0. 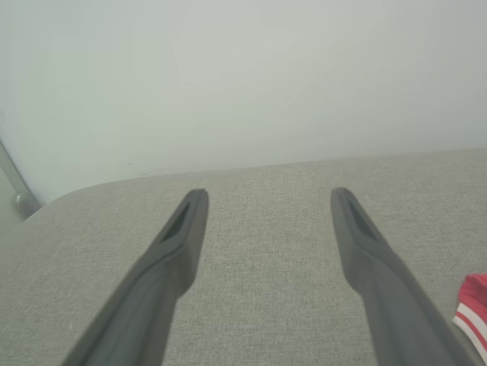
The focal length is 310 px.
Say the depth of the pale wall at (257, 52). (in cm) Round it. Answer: 56 centimeters.
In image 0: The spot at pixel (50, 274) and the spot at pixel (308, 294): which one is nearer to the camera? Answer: The spot at pixel (308, 294) is in front.
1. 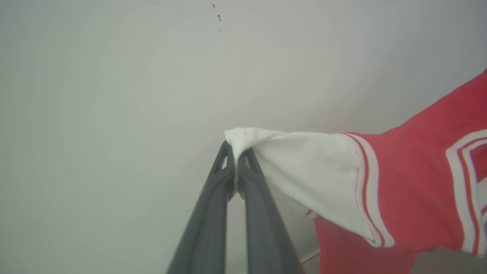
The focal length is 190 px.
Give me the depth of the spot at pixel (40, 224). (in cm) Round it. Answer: The camera is 34 centimeters from the spot at pixel (40, 224).
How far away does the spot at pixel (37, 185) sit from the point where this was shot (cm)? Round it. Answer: 33 centimeters or so.
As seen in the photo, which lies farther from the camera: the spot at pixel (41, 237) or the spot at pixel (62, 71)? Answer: The spot at pixel (41, 237) is the more distant one.
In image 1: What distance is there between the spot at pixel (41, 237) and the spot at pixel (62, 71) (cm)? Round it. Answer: Around 34 centimeters.
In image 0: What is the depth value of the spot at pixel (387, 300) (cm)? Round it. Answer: About 6 centimeters from the camera.
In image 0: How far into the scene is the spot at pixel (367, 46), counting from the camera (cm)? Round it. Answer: Roughly 52 centimeters.
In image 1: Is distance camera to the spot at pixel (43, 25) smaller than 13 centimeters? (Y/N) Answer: N
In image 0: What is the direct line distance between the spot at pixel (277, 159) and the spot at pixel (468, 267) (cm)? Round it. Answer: Around 46 centimeters, point to point.
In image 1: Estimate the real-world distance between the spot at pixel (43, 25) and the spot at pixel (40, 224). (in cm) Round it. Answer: 37 centimeters or so.
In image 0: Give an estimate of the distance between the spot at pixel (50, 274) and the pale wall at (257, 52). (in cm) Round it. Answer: About 46 centimeters, straight-line.
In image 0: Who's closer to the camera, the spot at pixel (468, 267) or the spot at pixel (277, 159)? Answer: The spot at pixel (468, 267), by the look of it.
